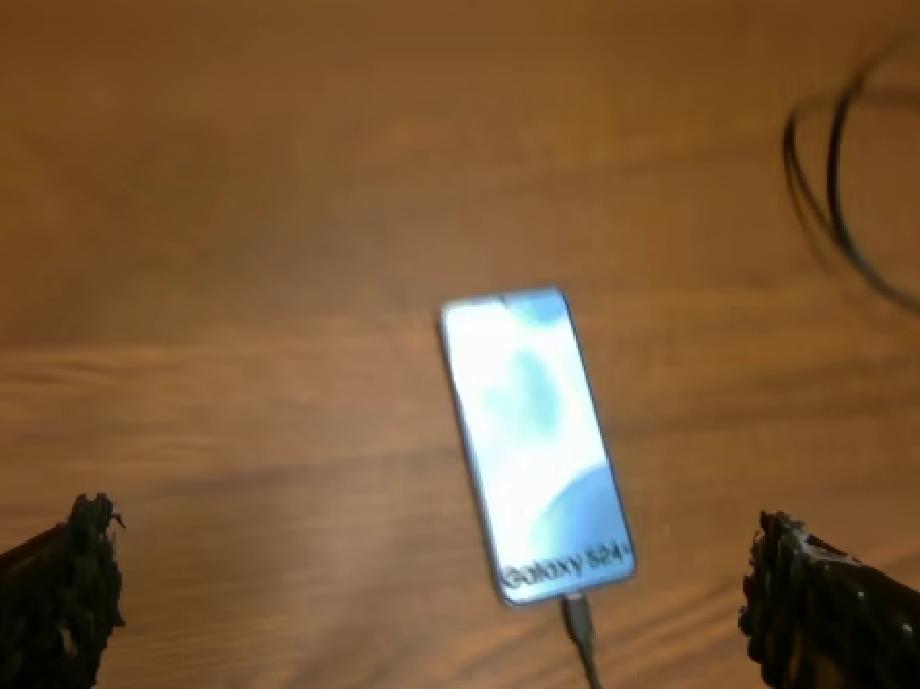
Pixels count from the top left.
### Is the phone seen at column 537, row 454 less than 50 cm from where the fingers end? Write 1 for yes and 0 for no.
1

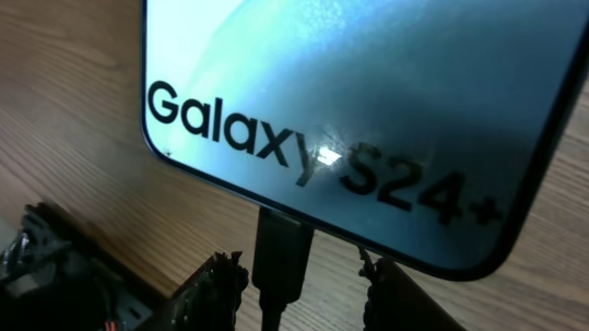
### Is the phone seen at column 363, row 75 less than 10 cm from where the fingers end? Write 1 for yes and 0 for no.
1

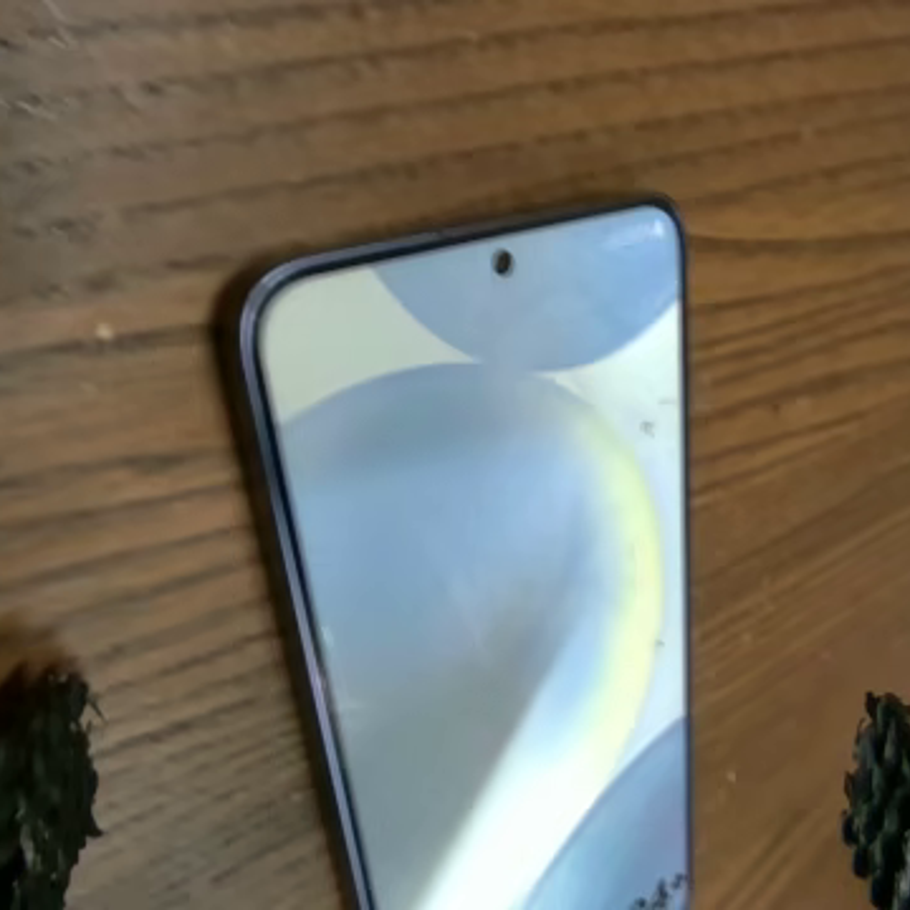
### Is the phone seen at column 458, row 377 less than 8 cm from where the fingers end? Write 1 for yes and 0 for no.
1

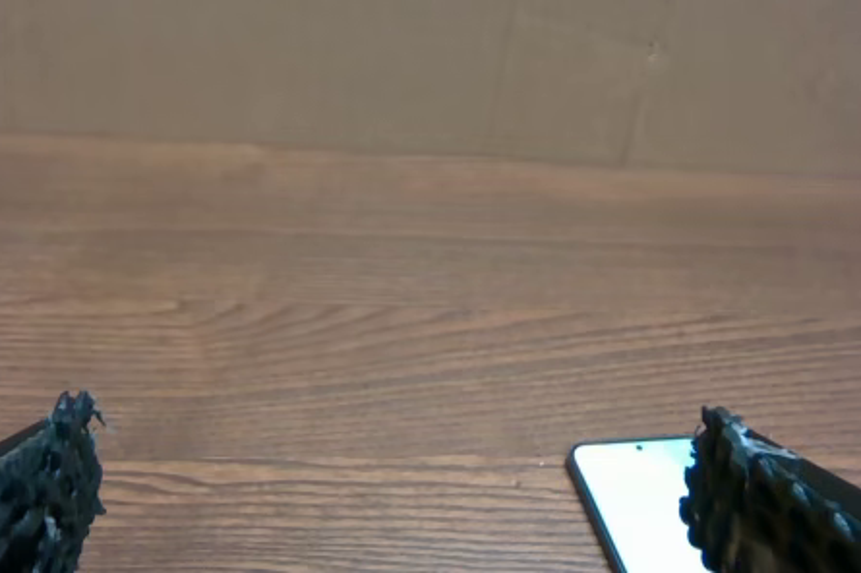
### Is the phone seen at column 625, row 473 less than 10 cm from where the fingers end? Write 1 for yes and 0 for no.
0

